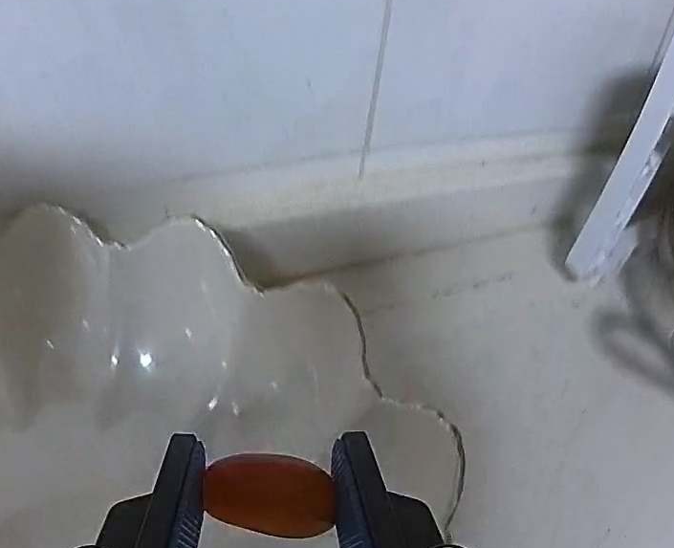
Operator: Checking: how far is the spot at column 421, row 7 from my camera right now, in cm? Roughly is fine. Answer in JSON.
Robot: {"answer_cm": 23}
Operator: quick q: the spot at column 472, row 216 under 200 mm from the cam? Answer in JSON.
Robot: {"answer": false}
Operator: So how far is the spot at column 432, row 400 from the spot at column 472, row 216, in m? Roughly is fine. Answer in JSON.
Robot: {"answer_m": 0.11}
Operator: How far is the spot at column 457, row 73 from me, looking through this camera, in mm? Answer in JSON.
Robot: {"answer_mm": 264}
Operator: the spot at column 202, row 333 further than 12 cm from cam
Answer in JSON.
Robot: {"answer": true}
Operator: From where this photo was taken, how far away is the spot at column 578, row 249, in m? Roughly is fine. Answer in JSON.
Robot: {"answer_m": 0.30}
